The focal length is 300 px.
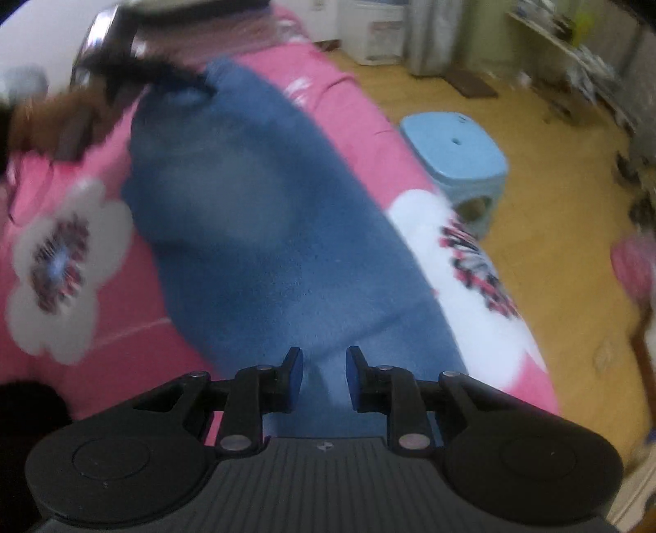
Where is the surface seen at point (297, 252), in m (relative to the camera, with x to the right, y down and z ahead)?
(-0.021, -0.021, 0.229)

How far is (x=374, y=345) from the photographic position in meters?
0.204

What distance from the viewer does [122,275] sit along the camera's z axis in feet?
0.826

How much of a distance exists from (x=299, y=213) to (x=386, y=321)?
0.361 feet

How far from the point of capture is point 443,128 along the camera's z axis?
25.49 inches

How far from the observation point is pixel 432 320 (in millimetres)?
209

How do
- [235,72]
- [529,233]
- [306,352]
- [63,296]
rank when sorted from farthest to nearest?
[529,233], [235,72], [63,296], [306,352]

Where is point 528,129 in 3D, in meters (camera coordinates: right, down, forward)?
(0.932, -0.693, 1.058)

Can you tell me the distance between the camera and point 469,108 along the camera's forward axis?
109.3cm

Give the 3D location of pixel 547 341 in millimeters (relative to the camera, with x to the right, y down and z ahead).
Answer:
(634, 173, 699)

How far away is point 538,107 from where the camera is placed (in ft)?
3.774

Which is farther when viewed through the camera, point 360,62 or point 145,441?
point 360,62

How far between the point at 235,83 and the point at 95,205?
0.231 metres

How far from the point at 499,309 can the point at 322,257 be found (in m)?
0.161

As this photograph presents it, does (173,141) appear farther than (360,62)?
No

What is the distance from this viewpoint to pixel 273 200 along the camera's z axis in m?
0.249

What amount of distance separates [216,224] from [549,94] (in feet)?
6.786

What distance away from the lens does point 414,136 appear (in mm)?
632

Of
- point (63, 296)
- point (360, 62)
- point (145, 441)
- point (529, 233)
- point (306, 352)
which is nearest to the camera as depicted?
point (145, 441)

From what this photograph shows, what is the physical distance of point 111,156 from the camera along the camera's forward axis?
0.325 m

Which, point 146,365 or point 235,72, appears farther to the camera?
point 235,72

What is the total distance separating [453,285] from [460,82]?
144.1cm

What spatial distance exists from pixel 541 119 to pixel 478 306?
61.00 inches
